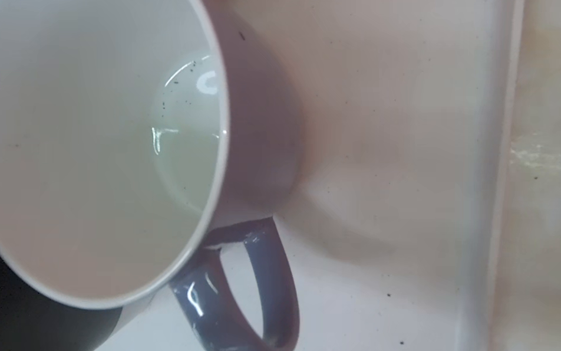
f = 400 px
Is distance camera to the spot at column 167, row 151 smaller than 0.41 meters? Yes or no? yes
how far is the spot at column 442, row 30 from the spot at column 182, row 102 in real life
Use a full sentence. Between the spot at column 182, row 102 and the spot at column 442, row 30, the distance is 0.109 meters.
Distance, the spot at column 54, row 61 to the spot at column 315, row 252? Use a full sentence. Taking depth into account, the spot at column 54, row 61 and the spot at column 315, row 252 are 0.115 meters apart.
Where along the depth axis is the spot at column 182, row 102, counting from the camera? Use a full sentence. The estimated depth of the spot at column 182, row 102 from the camera is 0.177 meters.
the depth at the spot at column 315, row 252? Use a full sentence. The camera is separated from the spot at column 315, row 252 by 0.167 meters.
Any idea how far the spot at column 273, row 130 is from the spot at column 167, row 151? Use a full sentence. The real-world distance between the spot at column 273, row 130 and the spot at column 167, row 151 is approximately 0.085 meters.
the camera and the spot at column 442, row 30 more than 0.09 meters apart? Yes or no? yes
